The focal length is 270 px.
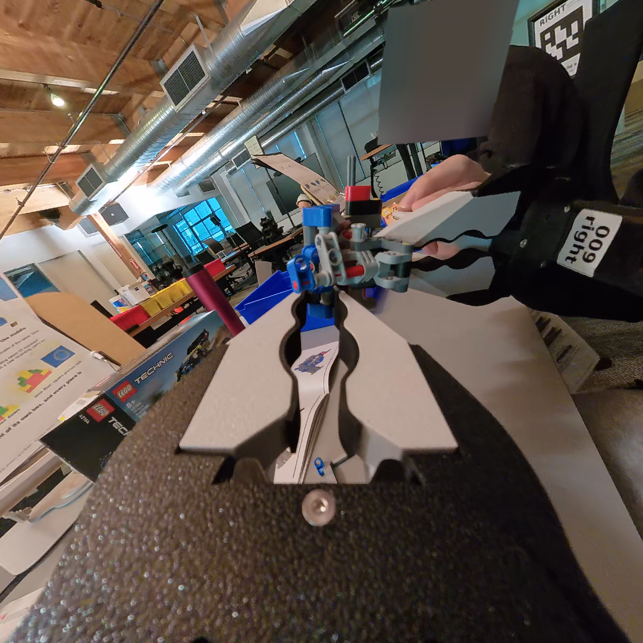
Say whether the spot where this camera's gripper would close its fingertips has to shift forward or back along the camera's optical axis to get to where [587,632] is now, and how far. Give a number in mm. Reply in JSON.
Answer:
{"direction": "back", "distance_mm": 113}

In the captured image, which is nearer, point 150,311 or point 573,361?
point 573,361

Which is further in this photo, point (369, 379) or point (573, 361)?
point (573, 361)

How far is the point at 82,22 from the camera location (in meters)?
2.786

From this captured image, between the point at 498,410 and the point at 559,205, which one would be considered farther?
the point at 498,410

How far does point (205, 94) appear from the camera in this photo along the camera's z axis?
11.027 ft

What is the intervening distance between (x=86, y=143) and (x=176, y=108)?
179.3 cm

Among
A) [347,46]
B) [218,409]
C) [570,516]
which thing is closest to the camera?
[218,409]

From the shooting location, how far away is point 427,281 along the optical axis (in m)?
0.163

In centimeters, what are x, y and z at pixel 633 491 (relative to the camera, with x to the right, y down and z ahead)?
(23.6, 12.8, 20.4)

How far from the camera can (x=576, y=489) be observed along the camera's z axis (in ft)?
0.570

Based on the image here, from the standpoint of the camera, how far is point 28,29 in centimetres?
260.1

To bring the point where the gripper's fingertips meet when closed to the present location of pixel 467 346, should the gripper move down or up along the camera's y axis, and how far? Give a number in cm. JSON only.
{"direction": "down", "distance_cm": 4.5}

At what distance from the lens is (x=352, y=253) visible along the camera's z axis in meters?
0.131

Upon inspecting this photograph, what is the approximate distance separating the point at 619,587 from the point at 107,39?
16.973 ft

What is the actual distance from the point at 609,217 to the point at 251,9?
406.8 centimetres

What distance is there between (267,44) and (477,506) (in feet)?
14.388

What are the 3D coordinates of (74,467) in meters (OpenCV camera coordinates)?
(-0.281, 0.166, 0.307)

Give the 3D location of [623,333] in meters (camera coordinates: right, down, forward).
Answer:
(1.172, 0.045, 1.048)

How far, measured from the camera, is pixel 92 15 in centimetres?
277.2

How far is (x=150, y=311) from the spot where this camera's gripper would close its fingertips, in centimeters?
199.8

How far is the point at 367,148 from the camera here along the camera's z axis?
8.806 feet

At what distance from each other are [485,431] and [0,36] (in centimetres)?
458.1

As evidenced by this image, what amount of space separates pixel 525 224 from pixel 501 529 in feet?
0.619

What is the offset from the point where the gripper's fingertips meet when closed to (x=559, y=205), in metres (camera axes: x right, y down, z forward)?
(0.159, -0.063, 0.028)

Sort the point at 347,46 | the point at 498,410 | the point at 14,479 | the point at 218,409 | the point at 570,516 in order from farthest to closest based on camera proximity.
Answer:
1. the point at 347,46
2. the point at 14,479
3. the point at 498,410
4. the point at 570,516
5. the point at 218,409

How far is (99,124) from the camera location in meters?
4.158
